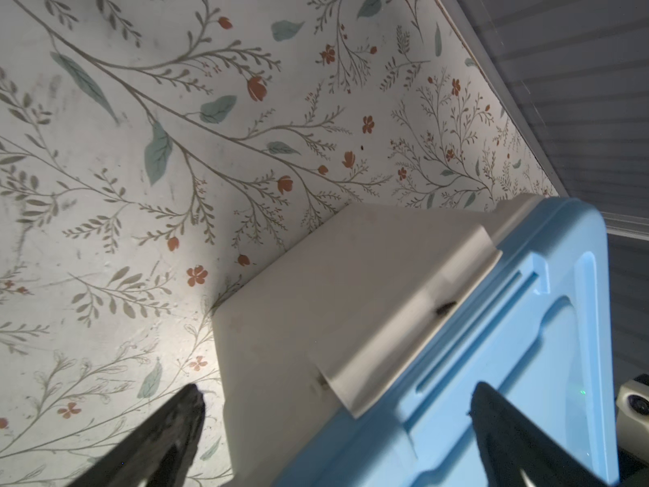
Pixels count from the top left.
In this image, the spot at (x=622, y=365) is behind the spot at (x=425, y=471) by roughly 49.2 centimeters.
In this image, the spot at (x=261, y=150) is behind the spot at (x=563, y=228) by roughly 10.3 centimeters.
In this image, the spot at (x=13, y=396) is behind the white latch near (x=405, y=321) by roughly 8.0 centimeters.
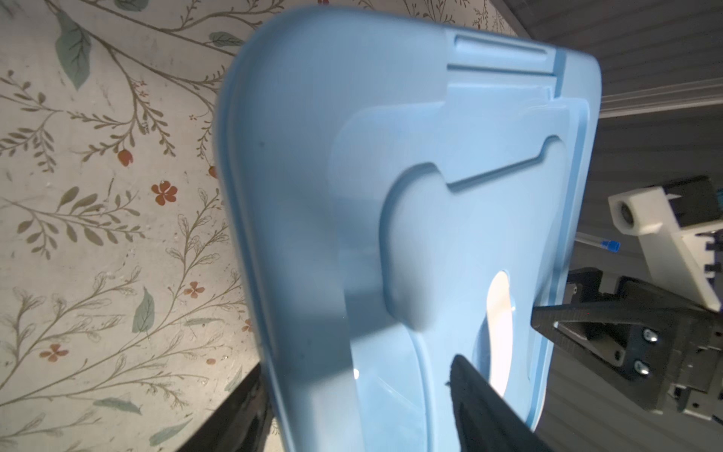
In this image, the spot at (x=621, y=155) is behind the spot at (x=450, y=116) by roughly 54.3 centimeters.
In this image, the spot at (x=140, y=289) is behind the spot at (x=330, y=118) by roughly 13.3 centimeters.
In this image, the blue cap near (x=612, y=246) is behind the spot at (x=323, y=338) by roughly 32.7 centimeters.
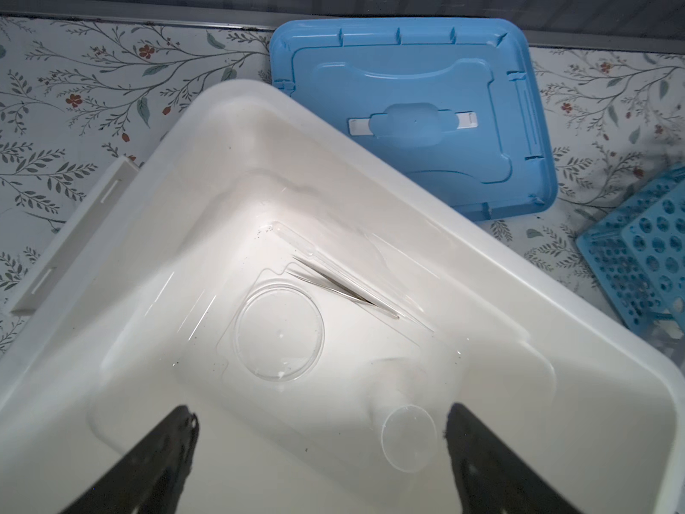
In this image, the spot at (x=507, y=182) is behind the spot at (x=107, y=343) by roughly 21.8 centimeters.
In this image, the spot at (x=321, y=380) is behind the spot at (x=547, y=393) by roughly 5.9 centimeters.
